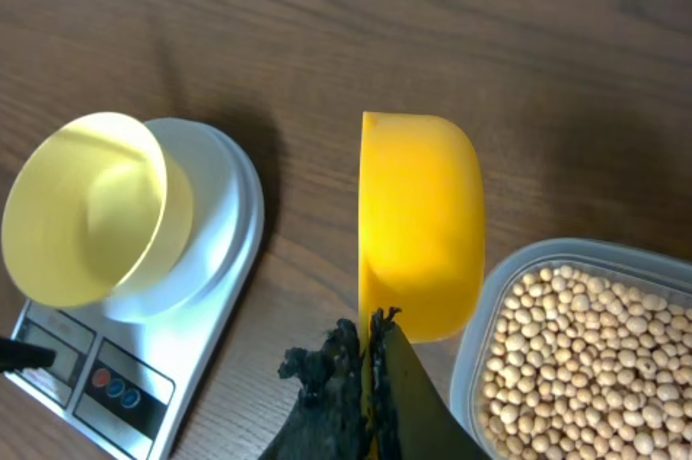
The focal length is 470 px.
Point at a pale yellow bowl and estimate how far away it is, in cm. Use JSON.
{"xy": [98, 217], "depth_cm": 32.4}
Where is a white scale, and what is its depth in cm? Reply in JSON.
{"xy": [133, 342], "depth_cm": 30.9}
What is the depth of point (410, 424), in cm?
6.1
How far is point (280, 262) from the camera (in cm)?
32.1
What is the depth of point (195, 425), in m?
0.304
